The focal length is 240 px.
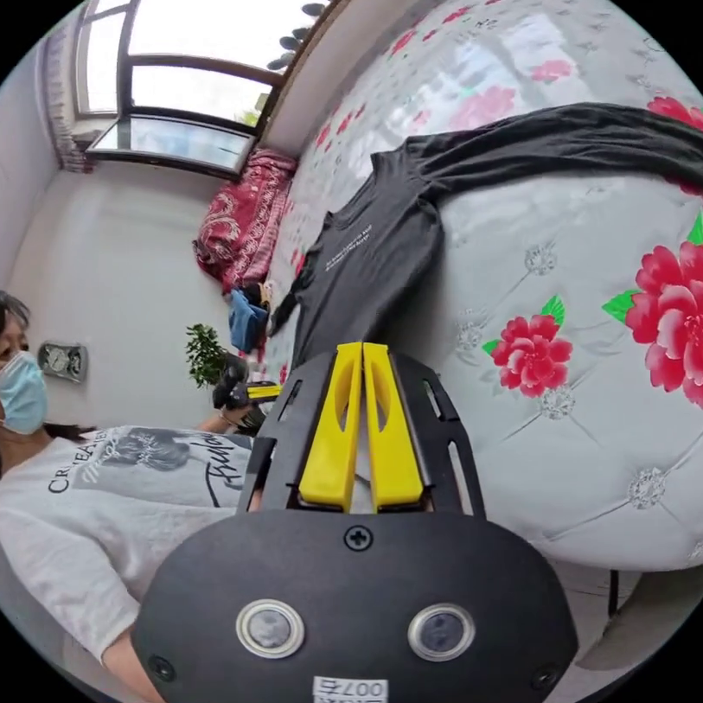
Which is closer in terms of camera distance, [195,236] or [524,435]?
[524,435]

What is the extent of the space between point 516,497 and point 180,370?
78.35 inches

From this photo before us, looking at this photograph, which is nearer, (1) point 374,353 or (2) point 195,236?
(1) point 374,353

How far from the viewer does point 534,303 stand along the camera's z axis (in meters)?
0.185

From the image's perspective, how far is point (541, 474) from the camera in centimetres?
14.9

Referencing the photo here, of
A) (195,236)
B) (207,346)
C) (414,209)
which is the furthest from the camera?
(195,236)

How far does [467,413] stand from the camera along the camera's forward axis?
23.0cm

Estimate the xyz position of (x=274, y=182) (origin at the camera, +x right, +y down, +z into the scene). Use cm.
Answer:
(-56.3, -124.1, 146.0)

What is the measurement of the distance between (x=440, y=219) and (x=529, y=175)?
13.7cm

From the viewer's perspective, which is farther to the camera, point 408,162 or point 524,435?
point 408,162

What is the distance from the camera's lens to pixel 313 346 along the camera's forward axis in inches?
21.88

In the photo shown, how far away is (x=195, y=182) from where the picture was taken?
1584 millimetres

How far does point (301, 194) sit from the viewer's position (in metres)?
1.141

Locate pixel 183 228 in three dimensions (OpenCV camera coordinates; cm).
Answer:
(-140.4, -102.8, 157.2)

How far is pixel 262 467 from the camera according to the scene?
0.066 meters

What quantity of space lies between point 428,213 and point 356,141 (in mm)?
608

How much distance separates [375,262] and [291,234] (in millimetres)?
866

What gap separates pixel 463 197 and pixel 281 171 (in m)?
1.794

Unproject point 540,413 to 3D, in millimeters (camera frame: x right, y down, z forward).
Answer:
(162, 53, 166)

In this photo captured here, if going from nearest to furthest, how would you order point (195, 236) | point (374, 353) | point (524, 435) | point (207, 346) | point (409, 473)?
point (409, 473) → point (374, 353) → point (524, 435) → point (207, 346) → point (195, 236)

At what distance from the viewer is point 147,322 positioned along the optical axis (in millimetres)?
1424

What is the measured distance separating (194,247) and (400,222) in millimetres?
1935

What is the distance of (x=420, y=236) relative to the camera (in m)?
0.324
